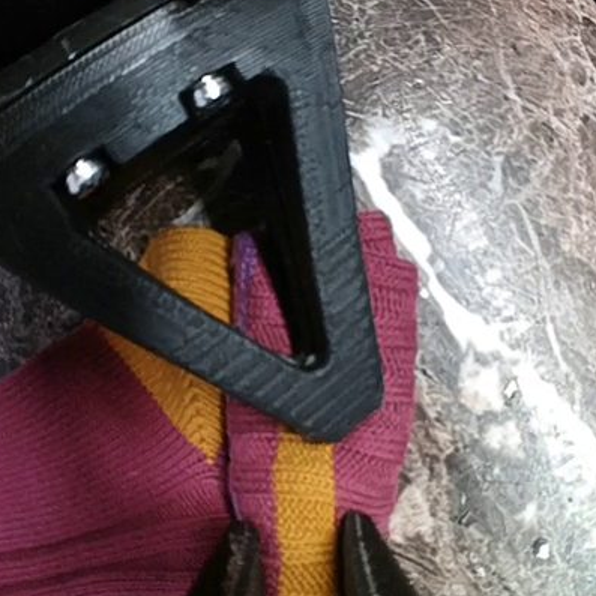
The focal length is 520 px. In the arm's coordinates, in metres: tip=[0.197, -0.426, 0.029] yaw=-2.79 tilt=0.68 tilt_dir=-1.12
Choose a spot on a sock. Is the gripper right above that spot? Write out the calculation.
Sock: pixel (293, 488)
Spot straight below the gripper: (306, 522)
Gap right in the picture ≈ -0.001 m
Gap up in the picture ≈ 0.012 m
Picture right, in the arm's axes = (cos(yaw), sin(yaw)) = (cos(-2.79), sin(-2.79)) = (-0.939, -0.344)
Picture up, in the arm's axes = (-sin(yaw), cos(yaw)) = (0.344, -0.939)
Move = gap right × picture right + gap up × picture up = -0.001 × (-0.939, -0.344) + 0.012 × (0.344, -0.939) = (0.005, -0.011) m
Target = tip + move = (0.197, -0.426) + (0.005, -0.011) = (0.202, -0.437) m
Distance to move = √(0.005² + (-0.011)²) = 0.012 m
Lined up (within 0.02 m)? 0.012 < 0.02, so yes
